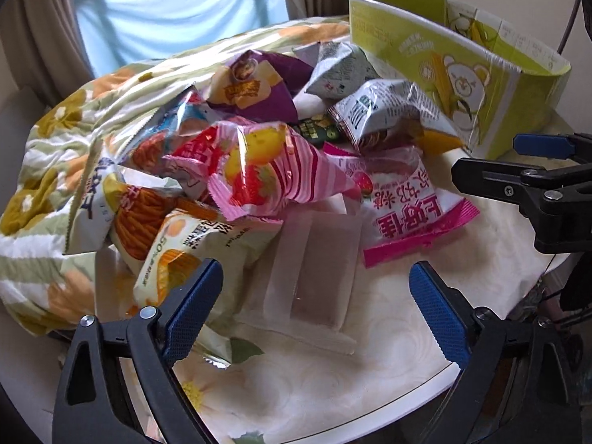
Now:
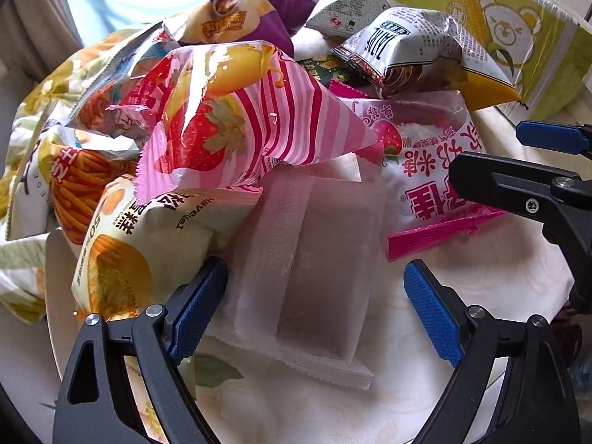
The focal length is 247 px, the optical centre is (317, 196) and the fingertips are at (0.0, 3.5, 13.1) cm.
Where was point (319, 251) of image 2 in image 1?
[318, 261]
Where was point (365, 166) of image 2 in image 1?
[349, 202]
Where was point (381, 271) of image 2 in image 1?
[360, 274]
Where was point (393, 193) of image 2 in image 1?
[367, 221]
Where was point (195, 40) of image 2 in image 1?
[219, 101]
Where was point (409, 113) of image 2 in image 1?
[377, 165]
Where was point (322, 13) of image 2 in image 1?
[318, 81]
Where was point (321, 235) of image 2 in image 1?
[320, 250]
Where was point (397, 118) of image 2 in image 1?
[369, 170]
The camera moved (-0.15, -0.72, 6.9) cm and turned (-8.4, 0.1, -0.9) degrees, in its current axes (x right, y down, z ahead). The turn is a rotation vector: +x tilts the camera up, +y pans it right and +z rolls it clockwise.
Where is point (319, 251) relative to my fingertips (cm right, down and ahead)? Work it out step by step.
In image 1: (318, 261)
Lens distortion: small
Corrected for the turn = (318, 261) rotated by (8.4, -0.1, 0.9) degrees = (317, 223)
Parallax in y = 223 - 251 = -28 px
Pixels from centre = 223 - 196 = 27 px
Depth = (focal length * move down - pixels from centre * move ahead) / parallax = (247 * (-0.72) - 27 * 6.9) / (-28) = (-177.84 - 186.3) / (-28) = -364.14 / (-28) = 13.0 cm
Right of the camera = (x - centre x) * depth / focal length = (319 - 317) * 13.0 / 247 = 0.1 cm
Down from the camera = (y - centre y) * depth / focal length = (251 - 196) * 13.0 / 247 = 2.9 cm
Offset = (right, down, depth) - fingertips = (0.1, 2.9, 13.0) - (0.0, 3.5, 13.1) = (0.1, -0.6, -0.1) cm
Between the fingers? yes
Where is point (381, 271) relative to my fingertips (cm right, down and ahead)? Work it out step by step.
In image 1: (360, 274)
Lens distortion: small
Corrected for the turn = (360, 274) rotated by (8.4, -0.1, 0.9) degrees = (357, 236)
Parallax in y = 236 - 271 = -35 px
Pixels from centre = 236 - 196 = 40 px
Depth = (focal length * move down - pixels from centre * move ahead) / parallax = (247 * (-0.72) - 40 * 6.9) / (-35) = (-177.84 - 276) / (-35) = -453.84 / (-35) = 13.0 cm
Right of the camera: about 3.6 cm
Down from the camera: about 4.2 cm
Offset = (right, down, depth) - fingertips = (3.6, 4.2, 13.0) - (0.0, 3.5, 13.1) = (3.6, 0.7, -0.1) cm
Between the fingers? maybe
